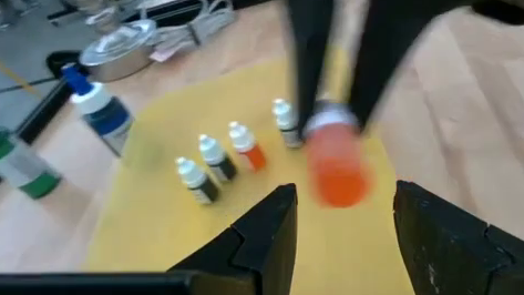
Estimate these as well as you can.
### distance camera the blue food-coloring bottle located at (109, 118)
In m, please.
Estimated at 0.308 m.

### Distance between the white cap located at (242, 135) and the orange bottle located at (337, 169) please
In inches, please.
About 7.4 in, straight-line.

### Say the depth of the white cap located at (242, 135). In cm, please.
I'd say 29.1 cm.

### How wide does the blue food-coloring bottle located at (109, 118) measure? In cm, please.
Around 2.9 cm, I'd say.

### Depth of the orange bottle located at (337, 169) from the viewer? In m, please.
That's 0.115 m.

